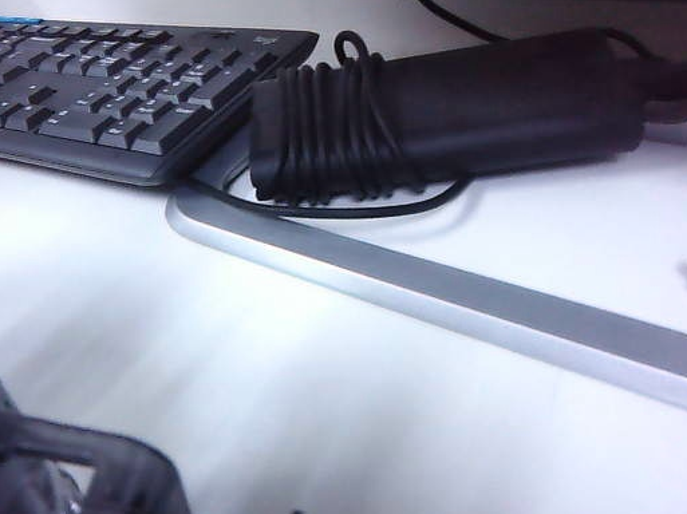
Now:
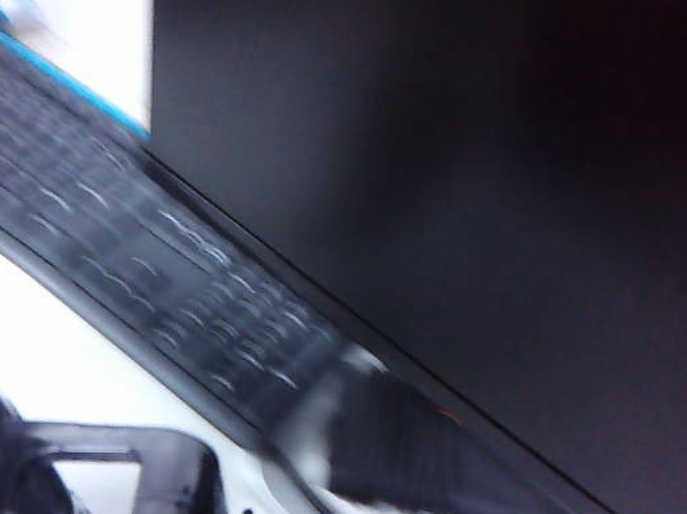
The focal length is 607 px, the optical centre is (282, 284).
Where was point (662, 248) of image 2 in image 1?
out of view
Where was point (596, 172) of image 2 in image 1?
out of view
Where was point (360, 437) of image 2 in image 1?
[279, 124]
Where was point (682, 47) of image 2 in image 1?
out of view
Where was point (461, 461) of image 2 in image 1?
[406, 108]
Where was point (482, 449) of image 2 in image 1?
[430, 91]
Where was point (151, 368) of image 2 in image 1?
[49, 160]
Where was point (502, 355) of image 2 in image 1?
out of view
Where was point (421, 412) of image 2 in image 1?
[347, 83]
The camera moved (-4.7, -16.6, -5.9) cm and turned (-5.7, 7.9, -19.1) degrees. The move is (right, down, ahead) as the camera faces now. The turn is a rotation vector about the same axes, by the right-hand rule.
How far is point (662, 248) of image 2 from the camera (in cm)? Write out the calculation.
Match in image 1: out of view, so can't triangulate
Depth ≈ 16.3 cm
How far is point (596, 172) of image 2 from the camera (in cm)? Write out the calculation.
Match in image 1: out of view, so can't triangulate
Depth ≈ 16.4 cm
